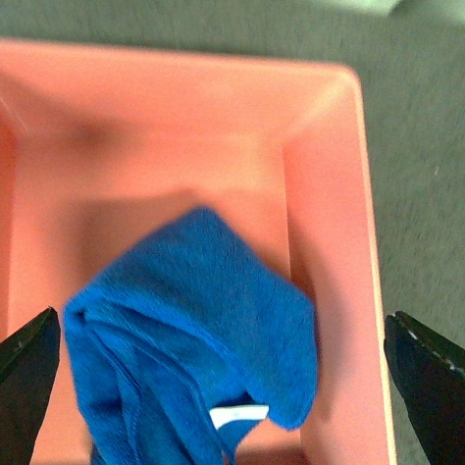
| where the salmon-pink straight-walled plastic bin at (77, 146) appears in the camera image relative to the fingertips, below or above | above |
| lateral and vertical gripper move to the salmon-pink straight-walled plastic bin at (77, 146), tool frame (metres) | 0.094 left, 0.027 down |
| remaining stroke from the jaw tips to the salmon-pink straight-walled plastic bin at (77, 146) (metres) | 0.232 |
